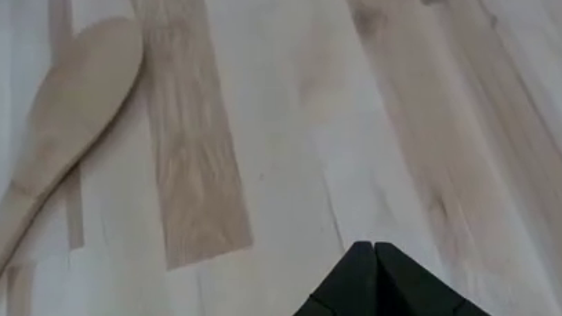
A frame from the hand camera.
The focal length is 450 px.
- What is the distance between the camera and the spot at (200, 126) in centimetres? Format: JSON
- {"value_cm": 26.9}
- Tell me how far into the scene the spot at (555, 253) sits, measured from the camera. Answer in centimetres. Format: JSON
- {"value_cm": 19.7}
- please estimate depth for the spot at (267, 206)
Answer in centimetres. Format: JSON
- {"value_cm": 23.9}
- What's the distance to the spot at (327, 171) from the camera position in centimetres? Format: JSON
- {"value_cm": 24.0}
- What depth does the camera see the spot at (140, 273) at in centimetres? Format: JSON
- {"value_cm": 23.9}
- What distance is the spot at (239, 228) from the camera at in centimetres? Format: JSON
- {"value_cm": 23.7}
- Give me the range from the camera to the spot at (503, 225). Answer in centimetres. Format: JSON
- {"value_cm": 20.8}
